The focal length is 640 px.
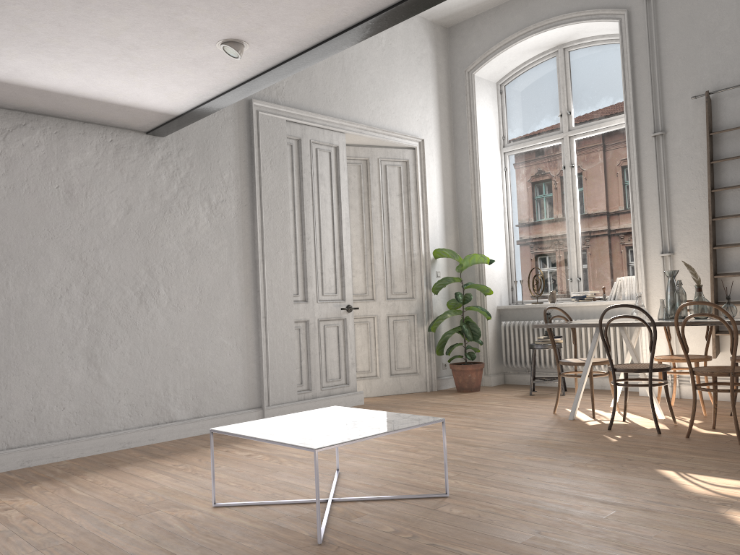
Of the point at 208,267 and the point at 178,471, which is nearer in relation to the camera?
the point at 178,471

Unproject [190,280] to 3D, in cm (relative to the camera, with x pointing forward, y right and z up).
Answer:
(533, -149, 2)

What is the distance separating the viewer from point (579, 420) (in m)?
5.11

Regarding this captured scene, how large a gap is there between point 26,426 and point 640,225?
5543 mm

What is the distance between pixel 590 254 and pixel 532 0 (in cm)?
291

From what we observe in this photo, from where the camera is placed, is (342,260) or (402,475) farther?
(342,260)

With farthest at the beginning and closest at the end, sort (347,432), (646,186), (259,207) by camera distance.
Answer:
(646,186)
(259,207)
(347,432)

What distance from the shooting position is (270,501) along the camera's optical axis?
3.25 m

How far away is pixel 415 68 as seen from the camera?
7527 millimetres

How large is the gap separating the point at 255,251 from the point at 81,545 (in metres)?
3.34

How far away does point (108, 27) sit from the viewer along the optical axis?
10.7ft

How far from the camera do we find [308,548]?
2608mm

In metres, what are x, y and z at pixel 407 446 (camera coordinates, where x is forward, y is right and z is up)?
(4.45, 0.26, -1.14)

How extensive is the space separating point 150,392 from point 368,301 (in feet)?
9.13

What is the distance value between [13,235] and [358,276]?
3.58 meters

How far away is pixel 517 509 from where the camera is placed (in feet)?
9.81

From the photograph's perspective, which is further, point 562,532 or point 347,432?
point 347,432

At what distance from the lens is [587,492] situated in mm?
3197

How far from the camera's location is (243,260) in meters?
5.70

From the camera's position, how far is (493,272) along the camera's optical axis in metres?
7.72

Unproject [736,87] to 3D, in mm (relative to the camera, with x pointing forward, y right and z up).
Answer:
(5616, 3214, 1717)

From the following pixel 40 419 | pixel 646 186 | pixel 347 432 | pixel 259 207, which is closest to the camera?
pixel 347 432

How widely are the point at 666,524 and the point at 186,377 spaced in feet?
12.3
